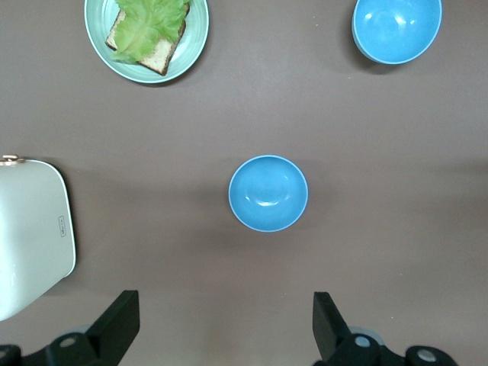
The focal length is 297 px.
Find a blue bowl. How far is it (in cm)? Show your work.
Position in the image: (269, 193)
Opposite edges: (228, 193), (308, 193)
Apparent span = 308 - 228 = 80 px
Physical span: about 14.2 cm
Depth = focal length * physical span / apparent span = 297 * 14.2 / 80 = 52.7 cm
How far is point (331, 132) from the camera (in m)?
0.533
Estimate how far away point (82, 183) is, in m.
0.555
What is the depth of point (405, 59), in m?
0.468
